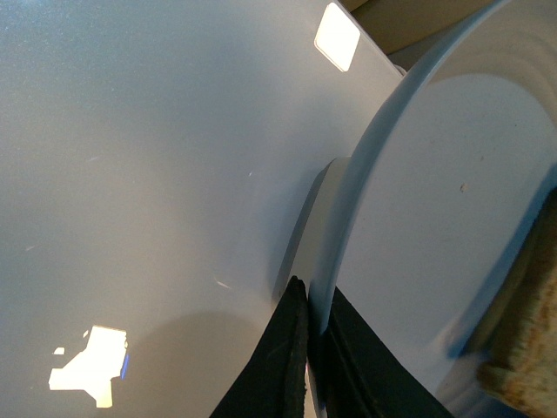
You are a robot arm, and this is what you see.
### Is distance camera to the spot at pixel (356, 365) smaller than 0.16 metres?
Yep.

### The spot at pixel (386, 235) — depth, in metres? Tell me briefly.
Close to 0.122 metres.

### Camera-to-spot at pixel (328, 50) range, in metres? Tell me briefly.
The depth is 0.500 metres.

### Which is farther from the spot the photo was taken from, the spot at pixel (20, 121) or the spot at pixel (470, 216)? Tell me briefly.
The spot at pixel (20, 121) is farther.

